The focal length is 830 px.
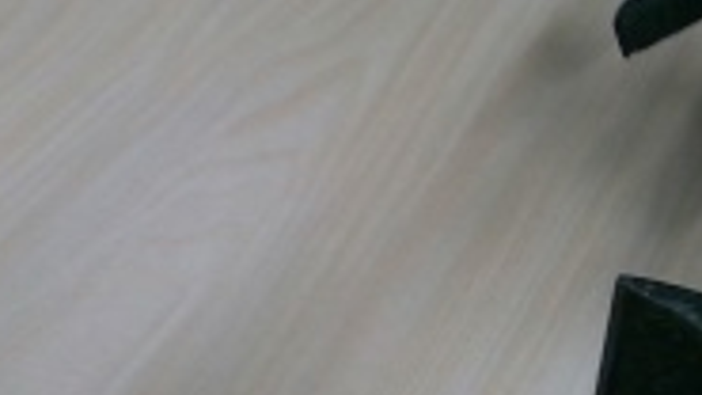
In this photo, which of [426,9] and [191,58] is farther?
[426,9]

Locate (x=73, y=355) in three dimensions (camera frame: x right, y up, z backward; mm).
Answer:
(-85, -48, -241)

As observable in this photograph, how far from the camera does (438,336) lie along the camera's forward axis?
27.8 centimetres

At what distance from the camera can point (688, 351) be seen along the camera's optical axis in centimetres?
8.8

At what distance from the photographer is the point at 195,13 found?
0.335 m

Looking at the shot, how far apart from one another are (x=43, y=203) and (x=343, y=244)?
10.4 centimetres

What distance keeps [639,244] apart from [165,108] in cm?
18.1

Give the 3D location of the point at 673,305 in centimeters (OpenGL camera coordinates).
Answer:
(3.3, -1.1, -9.1)

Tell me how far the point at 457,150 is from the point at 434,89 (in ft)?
0.099

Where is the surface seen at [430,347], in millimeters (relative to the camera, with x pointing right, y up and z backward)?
(25, -49, -275)

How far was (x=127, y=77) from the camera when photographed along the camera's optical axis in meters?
0.307

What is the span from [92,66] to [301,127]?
0.082 meters

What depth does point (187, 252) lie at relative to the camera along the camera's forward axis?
272 millimetres

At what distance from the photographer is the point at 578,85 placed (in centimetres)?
36.2

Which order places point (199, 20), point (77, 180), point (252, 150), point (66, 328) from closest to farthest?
point (66, 328), point (77, 180), point (252, 150), point (199, 20)

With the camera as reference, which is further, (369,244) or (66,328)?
(369,244)

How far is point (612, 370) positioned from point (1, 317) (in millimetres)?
199

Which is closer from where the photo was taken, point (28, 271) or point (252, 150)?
point (28, 271)

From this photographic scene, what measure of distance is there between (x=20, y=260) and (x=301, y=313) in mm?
93

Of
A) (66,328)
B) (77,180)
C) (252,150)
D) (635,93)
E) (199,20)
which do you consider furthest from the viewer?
(635,93)

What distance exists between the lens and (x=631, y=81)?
1.213 feet

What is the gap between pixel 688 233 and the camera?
12.98 inches

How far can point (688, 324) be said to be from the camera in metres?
0.089
